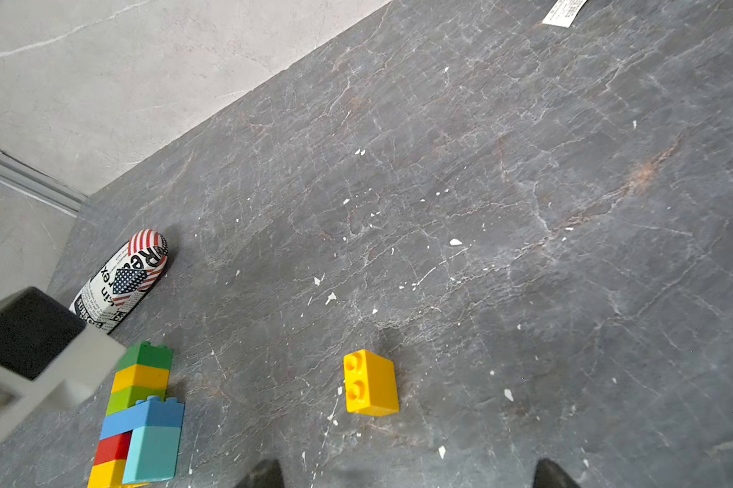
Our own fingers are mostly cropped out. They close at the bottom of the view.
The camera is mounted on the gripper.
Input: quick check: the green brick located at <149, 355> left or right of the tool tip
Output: Left.
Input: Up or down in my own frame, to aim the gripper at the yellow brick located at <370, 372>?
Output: Down.
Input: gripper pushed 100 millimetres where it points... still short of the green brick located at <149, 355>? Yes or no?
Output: Yes.
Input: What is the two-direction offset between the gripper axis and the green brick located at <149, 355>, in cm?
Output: 25.6 centimetres left and 11.3 centimetres down.
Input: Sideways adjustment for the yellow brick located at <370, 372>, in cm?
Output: 2.6 centimetres left.
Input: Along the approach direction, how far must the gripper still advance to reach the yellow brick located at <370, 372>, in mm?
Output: Roughly 94 millimetres.
